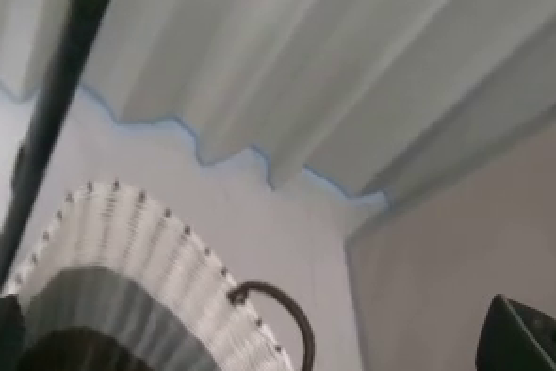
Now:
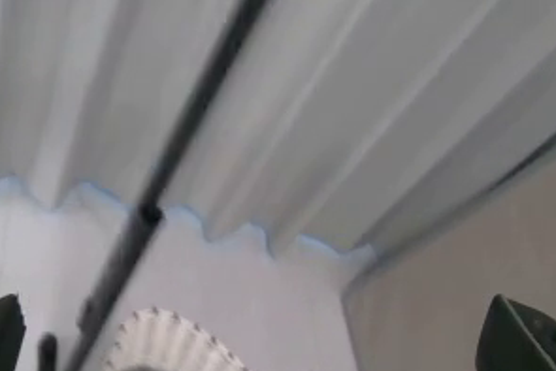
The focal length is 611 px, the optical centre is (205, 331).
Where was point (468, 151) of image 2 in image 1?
[509, 79]
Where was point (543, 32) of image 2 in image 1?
out of view
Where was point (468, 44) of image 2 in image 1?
out of view
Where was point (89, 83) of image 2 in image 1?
out of view
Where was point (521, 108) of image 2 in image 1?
out of view
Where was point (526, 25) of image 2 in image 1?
out of view
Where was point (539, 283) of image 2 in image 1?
out of view
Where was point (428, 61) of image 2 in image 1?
out of view
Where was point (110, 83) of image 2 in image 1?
out of view
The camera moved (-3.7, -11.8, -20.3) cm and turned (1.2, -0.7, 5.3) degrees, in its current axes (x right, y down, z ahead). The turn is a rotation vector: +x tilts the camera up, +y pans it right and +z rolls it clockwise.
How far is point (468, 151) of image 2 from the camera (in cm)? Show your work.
Same point in image 1: (509, 79)
Lens distortion: small
Without the rotation = (509, 79) rotated by (-1.2, 0.7, -5.3) degrees = (492, 65)
Parallax in y = 65 - 151 = -86 px
Pixels from centre = 65 - 331 = -266 px
Depth = (focal length * move down - pixels from centre * move ahead) / parallax = (611 * (-11.8) - (-266) * (-20.3)) / (-86) = (-7209.8 - 5399.8) / (-86) = -12609.6 / (-86) = 146.6 cm
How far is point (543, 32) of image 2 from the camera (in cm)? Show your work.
Same point in image 1: out of view, so can't triangulate
Estimated depth ~ 114.9 cm
